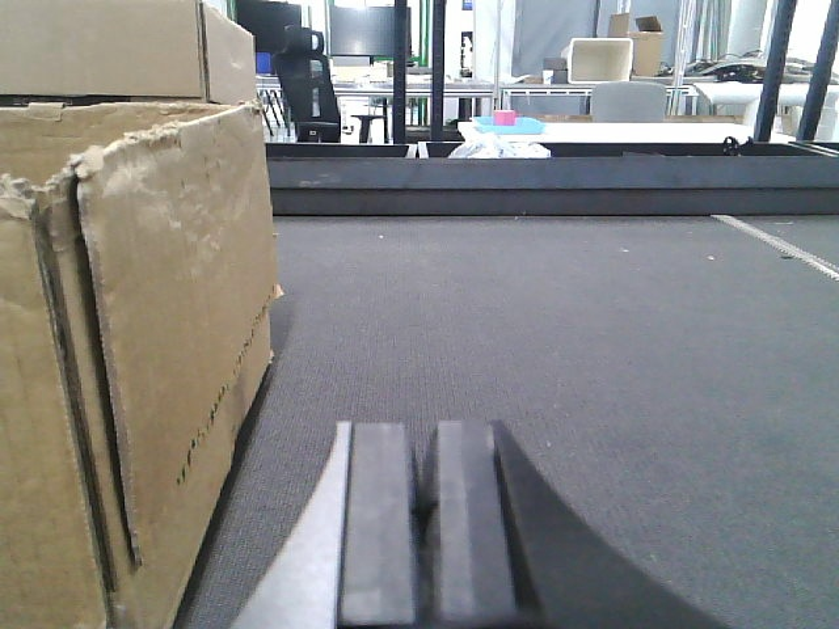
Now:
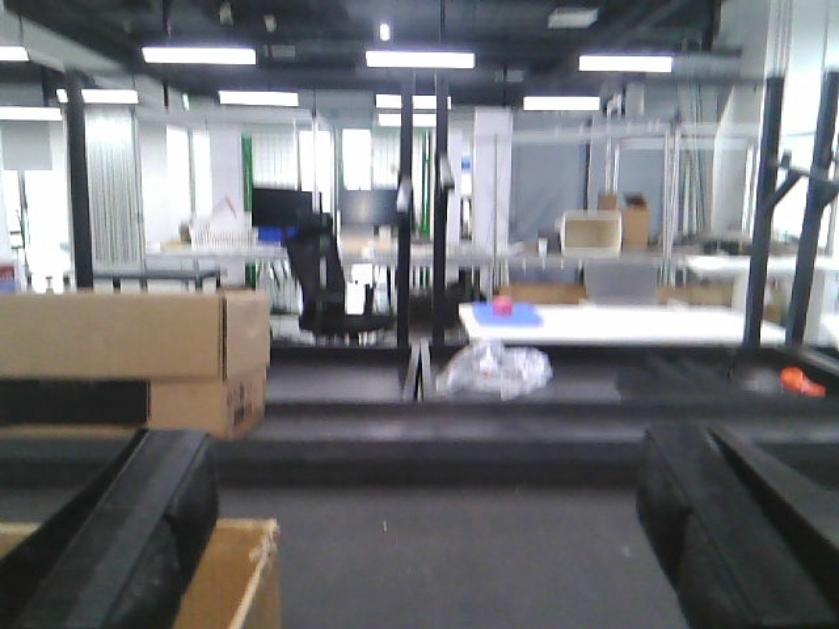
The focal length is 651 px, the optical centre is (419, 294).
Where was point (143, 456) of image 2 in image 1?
on the gripper
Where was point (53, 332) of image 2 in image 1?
[21, 41]
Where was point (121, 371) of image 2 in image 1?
[98, 87]
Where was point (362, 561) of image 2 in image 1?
[358, 256]
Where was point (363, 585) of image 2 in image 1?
[360, 268]
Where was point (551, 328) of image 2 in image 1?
[554, 133]
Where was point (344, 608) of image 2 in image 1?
[340, 281]
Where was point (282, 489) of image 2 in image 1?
[276, 216]
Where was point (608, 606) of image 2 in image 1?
[606, 280]
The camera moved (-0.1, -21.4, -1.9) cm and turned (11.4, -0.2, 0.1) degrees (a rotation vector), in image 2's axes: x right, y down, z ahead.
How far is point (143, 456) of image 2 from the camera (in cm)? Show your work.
Same point in image 1: it moves with the camera, so can't triangulate
Depth by eye ~ 9.8 cm
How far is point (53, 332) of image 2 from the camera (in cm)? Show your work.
Same point in image 1: (21, 41)
Lens distortion: small
Without the rotation = (21, 41) rotated by (-11.4, 0.2, -0.1) degrees = (45, 182)
Shift in y = 182 - 332 = -150 px
Pixels from centre = 182 - 294 = -112 px
Depth = (focal length * move down - pixels from centre * move ahead) / shift = (651 * (-21.4) - (-112) * (-1.9)) / (-150) = (-13931.4 - 212.8) / (-150) = -14144.2 / (-150) = 94.3 cm
